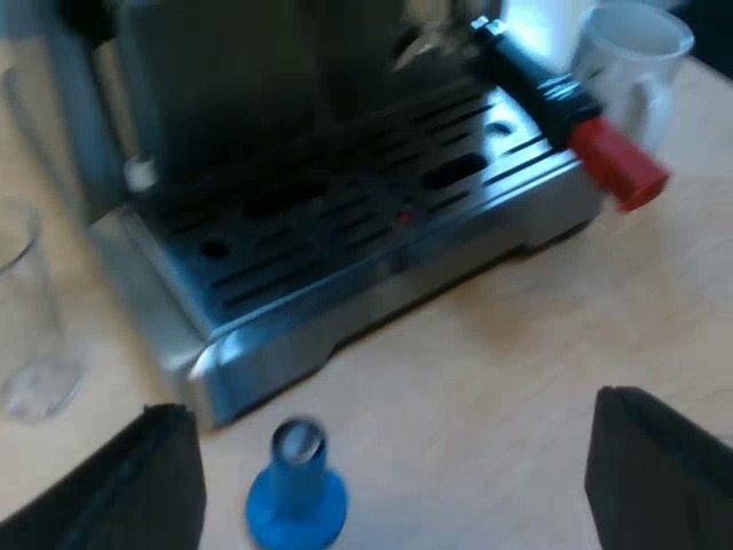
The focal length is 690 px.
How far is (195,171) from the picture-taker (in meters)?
0.42

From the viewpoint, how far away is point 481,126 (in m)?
0.49

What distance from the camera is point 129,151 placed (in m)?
0.37

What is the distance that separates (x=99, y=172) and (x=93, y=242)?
0.131 feet

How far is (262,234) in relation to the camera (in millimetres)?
405

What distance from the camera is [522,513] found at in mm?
367

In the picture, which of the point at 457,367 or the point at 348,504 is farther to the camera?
the point at 457,367

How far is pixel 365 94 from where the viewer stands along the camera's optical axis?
1.556 feet

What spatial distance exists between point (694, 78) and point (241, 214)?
48.8 cm

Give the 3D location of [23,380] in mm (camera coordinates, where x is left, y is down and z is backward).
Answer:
(179, 45, -355)

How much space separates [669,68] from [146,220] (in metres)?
0.38

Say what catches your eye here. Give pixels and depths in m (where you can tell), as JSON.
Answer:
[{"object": "blue tamper", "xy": [296, 487], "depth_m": 0.311}, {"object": "clear measuring glass", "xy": [29, 332]}, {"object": "espresso machine", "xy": [286, 172], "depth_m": 0.443}]

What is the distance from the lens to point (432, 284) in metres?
0.43

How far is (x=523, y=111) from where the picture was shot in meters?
0.35

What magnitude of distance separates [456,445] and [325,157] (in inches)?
7.96

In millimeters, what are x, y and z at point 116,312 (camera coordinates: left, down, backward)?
(160, 12, -430)

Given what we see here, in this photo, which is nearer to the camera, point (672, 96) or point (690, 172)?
point (690, 172)

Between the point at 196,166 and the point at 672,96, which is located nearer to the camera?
the point at 196,166
